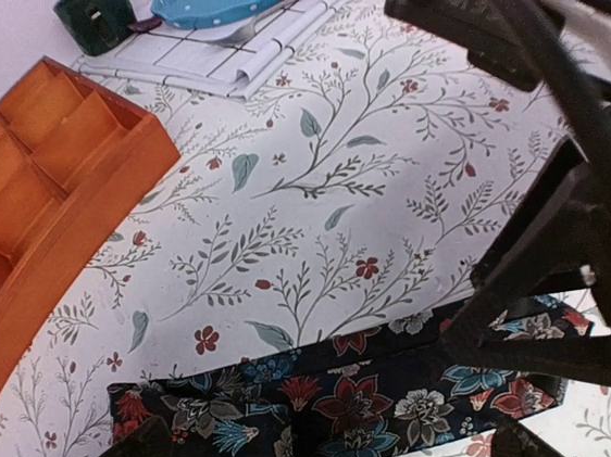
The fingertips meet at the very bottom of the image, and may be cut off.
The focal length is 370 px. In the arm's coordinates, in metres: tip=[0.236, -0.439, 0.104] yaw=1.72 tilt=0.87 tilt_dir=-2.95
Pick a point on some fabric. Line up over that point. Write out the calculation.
Fabric: pixel (378, 393)
Spot straight below the gripper: (341, 430)
Error right in the picture ≈ 0.019 m
Error up in the picture ≈ 0.018 m
Picture right, in the arm's axes = (cos(yaw), sin(yaw)) = (cos(1.72), sin(1.72)) = (-0.149, 0.989)
Picture up, in the arm's axes = (-sin(yaw), cos(yaw)) = (-0.989, -0.149)
Move = error right × picture right + error up × picture up = 0.019 × (-0.149, 0.989) + 0.018 × (-0.989, -0.149) = (-0.021, 0.016) m
Target = tip + move = (0.236, -0.439) + (-0.021, 0.016) = (0.215, -0.423) m
Distance to move = √((-0.021)² + 0.016²) = 0.026 m
Lined up before moving (within 0.02 m)? 0.026 ≥ 0.02, so no
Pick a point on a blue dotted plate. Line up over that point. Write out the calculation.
Blue dotted plate: pixel (187, 15)
Spot straight below the gripper: (341, 430)
Error right in the picture ≈ -0.155 m
Error up in the picture ≈ 0.373 m
Picture right, in the arm's axes = (cos(yaw), sin(yaw)) = (cos(1.72), sin(1.72)) = (-0.149, 0.989)
Picture up, in the arm's axes = (-sin(yaw), cos(yaw)) = (-0.989, -0.149)
Move = error right × picture right + error up × picture up = -0.155 × (-0.149, 0.989) + 0.373 × (-0.989, -0.149) = (-0.346, -0.209) m
Target = tip + move = (0.236, -0.439) + (-0.346, -0.209) = (-0.110, -0.648) m
Distance to move = √((-0.346)² + (-0.209)²) = 0.404 m
Lined up before moving (within 0.02 m)? 0.404 ≥ 0.02, so no
